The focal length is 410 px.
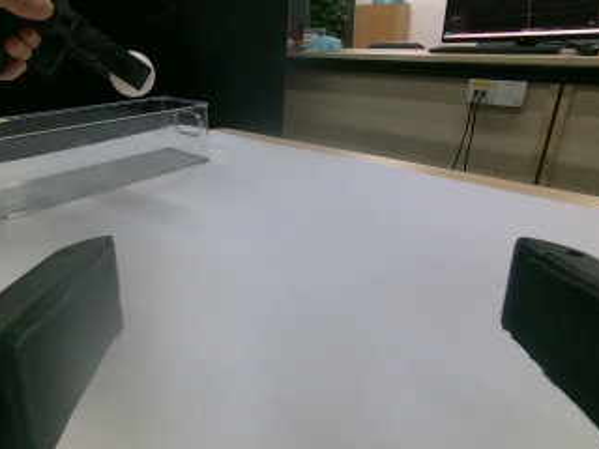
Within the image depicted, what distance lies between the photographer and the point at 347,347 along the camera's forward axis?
0.22 m

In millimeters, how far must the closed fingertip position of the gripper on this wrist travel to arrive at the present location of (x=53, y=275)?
63

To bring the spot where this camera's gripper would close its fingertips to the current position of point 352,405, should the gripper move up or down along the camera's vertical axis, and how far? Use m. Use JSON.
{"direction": "down", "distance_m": 0.075}

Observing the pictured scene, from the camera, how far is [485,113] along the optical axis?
1468 millimetres

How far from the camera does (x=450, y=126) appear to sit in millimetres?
1544

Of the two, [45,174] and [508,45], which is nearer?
[45,174]

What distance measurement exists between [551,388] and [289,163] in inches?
14.69

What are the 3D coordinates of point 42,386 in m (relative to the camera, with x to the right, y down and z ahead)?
(-0.040, 0.025, 0.060)

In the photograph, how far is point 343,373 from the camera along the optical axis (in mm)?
202

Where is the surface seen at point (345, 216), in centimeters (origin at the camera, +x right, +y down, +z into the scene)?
(4.0, -0.8, 36.9)

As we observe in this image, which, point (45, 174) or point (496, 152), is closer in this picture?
point (45, 174)

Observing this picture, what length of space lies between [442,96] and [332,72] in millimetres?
493

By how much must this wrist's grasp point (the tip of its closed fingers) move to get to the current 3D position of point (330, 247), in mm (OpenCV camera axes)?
(22, 12, 203)

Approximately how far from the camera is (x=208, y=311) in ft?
0.80

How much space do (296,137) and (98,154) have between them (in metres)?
1.66

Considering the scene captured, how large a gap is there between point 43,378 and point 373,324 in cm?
19.6

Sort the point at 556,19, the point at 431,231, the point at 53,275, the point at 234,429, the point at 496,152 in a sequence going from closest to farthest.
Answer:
the point at 53,275, the point at 234,429, the point at 431,231, the point at 496,152, the point at 556,19

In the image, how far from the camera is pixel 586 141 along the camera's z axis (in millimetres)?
1328

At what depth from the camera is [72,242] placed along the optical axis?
0.32 metres

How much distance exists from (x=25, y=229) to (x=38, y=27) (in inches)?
6.57

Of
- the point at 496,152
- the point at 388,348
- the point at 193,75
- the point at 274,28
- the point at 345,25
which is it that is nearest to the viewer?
the point at 388,348

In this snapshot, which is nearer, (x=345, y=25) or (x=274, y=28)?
(x=274, y=28)

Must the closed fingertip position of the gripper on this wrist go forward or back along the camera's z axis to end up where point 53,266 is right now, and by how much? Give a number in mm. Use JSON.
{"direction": "back", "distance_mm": 41}

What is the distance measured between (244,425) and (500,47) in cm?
173.8

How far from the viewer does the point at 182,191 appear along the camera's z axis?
0.42 metres

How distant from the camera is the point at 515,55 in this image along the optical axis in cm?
135.7

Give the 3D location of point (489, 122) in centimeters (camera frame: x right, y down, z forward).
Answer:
(66.4, -35.9, 147.1)
